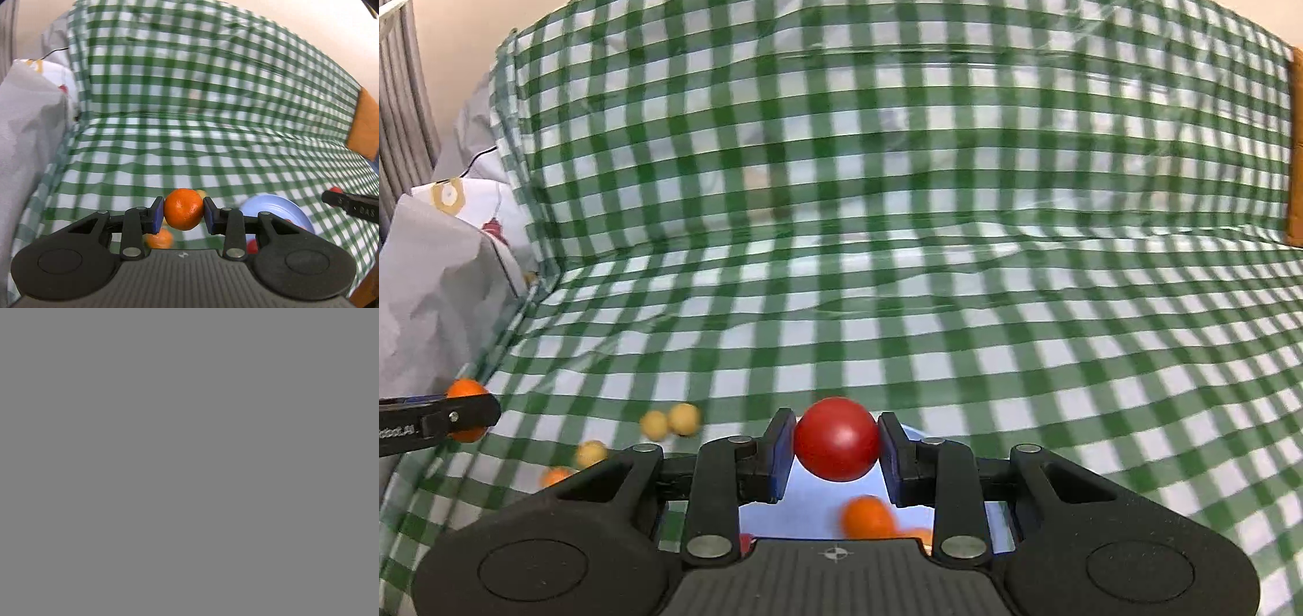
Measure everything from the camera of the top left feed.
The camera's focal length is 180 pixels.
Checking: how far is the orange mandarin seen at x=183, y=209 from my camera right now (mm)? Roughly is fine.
approx. 125 mm

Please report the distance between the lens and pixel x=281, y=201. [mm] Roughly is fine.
approx. 343 mm

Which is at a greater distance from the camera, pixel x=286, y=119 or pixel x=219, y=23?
pixel x=286, y=119

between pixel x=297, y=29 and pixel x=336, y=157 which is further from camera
pixel x=336, y=157

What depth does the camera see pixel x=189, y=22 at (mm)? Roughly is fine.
approx. 412 mm

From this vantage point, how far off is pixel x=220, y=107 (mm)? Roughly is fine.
approx. 567 mm

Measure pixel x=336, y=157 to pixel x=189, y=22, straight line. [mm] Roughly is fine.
approx. 849 mm

